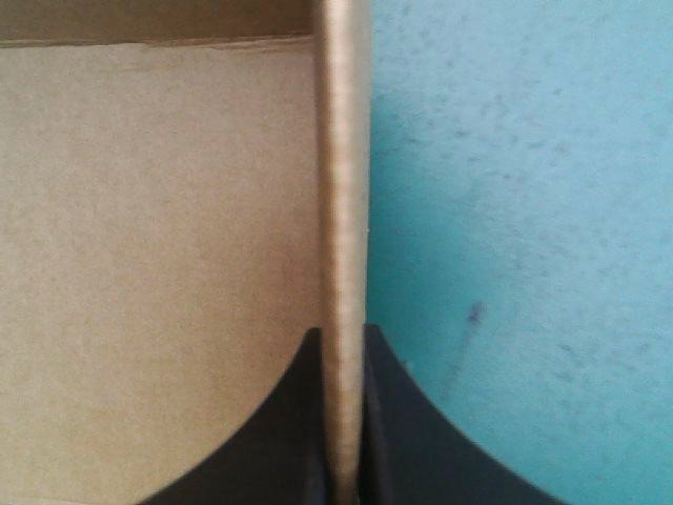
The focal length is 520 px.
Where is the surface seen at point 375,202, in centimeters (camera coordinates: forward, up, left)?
(22.3, 1.1, -1.7)

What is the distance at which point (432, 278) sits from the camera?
223 millimetres

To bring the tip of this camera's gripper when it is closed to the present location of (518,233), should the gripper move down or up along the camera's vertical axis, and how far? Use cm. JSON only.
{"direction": "up", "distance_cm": 3.0}

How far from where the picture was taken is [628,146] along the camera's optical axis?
0.672 ft

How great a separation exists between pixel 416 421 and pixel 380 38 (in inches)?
6.83

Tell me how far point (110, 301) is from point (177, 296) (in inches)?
0.95

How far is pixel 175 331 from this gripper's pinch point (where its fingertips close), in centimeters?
8.2

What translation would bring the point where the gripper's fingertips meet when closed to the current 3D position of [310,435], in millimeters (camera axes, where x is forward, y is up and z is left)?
(-46, 2, 5)

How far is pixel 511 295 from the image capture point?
218mm

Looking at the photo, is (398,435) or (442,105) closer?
(398,435)

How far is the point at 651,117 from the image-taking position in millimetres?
202

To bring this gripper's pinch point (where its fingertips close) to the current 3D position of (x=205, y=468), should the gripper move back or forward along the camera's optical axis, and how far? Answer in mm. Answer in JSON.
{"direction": "back", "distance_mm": 54}

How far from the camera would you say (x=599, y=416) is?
21.7cm

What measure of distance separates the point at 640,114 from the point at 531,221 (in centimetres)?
5.7

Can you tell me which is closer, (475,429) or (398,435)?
(398,435)

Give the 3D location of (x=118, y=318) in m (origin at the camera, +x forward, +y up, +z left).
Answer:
(0.183, -0.032, 0.076)

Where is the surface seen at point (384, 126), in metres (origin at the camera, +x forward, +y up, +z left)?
(0.220, 0.043, -0.021)

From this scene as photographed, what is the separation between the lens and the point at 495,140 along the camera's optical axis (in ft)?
0.698

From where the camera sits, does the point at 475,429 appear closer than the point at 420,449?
No

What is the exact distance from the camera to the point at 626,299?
0.692ft

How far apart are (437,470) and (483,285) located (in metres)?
0.161

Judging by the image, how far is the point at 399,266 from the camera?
8.84 inches

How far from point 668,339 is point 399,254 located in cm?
11.2

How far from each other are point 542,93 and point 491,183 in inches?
1.58

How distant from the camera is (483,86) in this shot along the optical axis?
0.693ft
